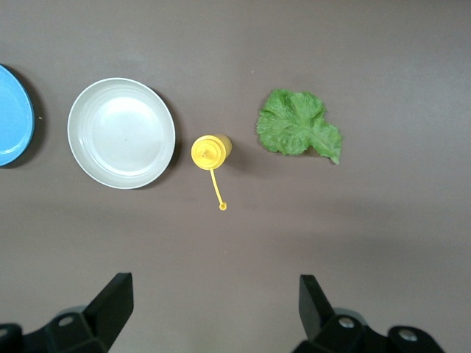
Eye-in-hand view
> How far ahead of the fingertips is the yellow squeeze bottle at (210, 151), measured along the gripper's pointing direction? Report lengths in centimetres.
Something like 22.3 centimetres.
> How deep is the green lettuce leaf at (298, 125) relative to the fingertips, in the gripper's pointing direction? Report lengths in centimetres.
Something like 35.3 centimetres.
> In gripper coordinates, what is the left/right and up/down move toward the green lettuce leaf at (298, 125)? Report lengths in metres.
It's 0.122 metres right and 0.112 metres up.
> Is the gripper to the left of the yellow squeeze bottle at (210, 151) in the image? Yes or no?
No.
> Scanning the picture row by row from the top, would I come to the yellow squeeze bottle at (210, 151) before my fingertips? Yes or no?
Yes.
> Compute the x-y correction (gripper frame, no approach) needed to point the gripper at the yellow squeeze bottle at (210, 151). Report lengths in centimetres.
You'd move 2.3 centimetres left and 7.0 centimetres up.
